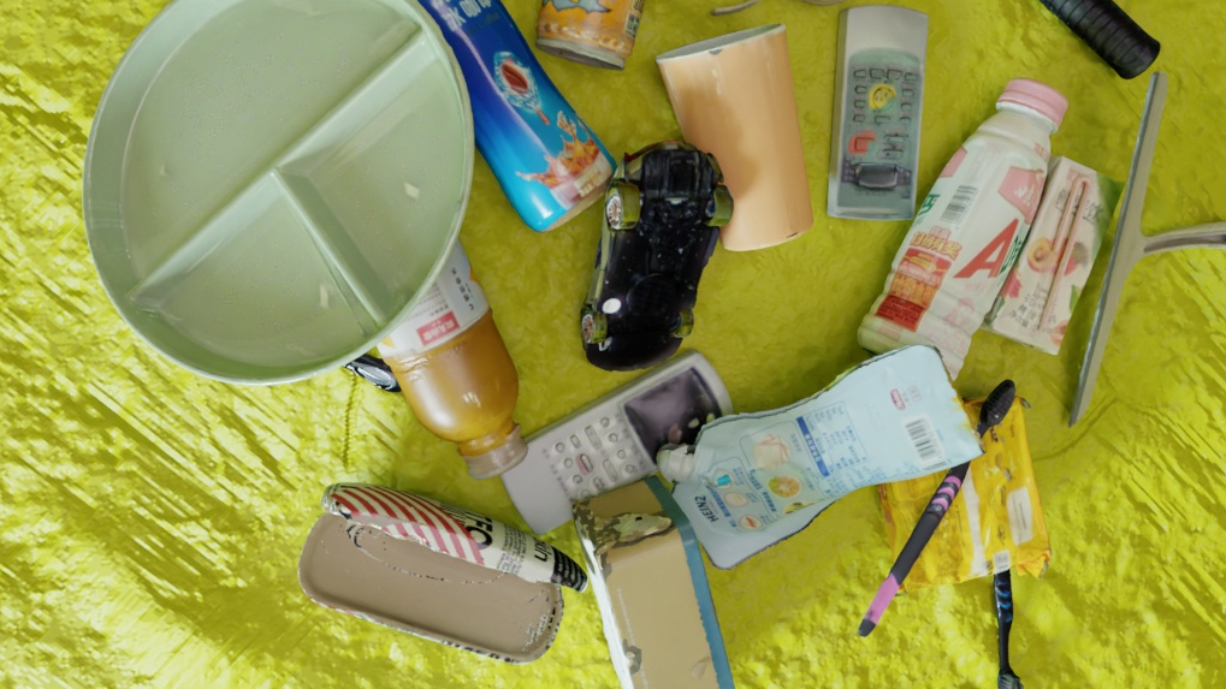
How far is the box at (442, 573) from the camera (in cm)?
64.9
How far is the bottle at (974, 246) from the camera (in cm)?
69.8
